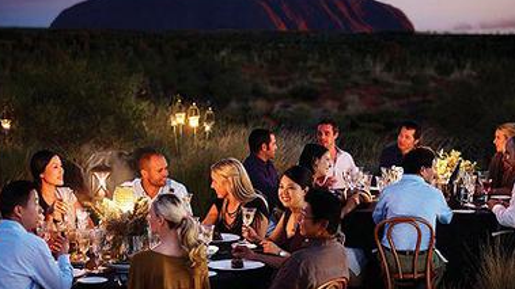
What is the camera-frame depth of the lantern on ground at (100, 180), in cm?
803.1
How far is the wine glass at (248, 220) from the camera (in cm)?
714.1
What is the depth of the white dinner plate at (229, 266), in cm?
644.7
